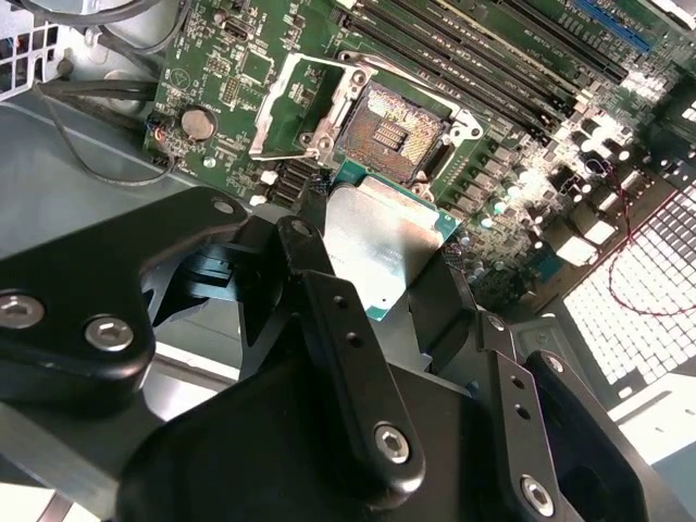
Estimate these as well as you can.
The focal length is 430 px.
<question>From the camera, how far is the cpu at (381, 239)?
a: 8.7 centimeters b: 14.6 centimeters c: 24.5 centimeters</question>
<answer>b</answer>
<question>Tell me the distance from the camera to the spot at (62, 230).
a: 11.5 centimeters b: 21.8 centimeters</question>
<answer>b</answer>
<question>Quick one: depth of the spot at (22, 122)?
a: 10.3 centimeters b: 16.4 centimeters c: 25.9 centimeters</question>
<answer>c</answer>
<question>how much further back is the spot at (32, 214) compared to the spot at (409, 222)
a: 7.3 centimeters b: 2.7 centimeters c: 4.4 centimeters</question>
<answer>a</answer>
